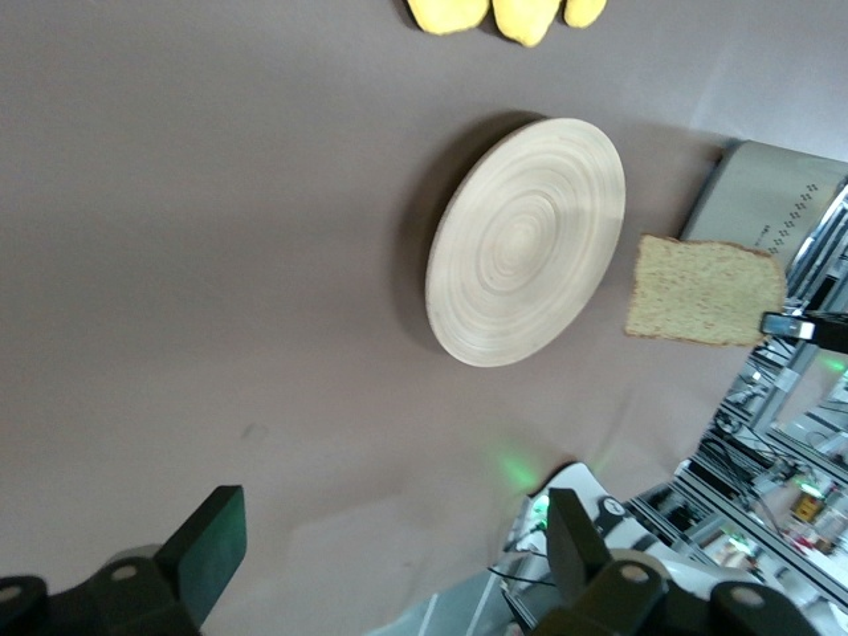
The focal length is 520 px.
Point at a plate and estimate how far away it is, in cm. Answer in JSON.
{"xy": [528, 231], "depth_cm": 60.4}
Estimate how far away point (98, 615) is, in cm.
9.4
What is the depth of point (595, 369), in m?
0.900
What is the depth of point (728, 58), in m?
0.687
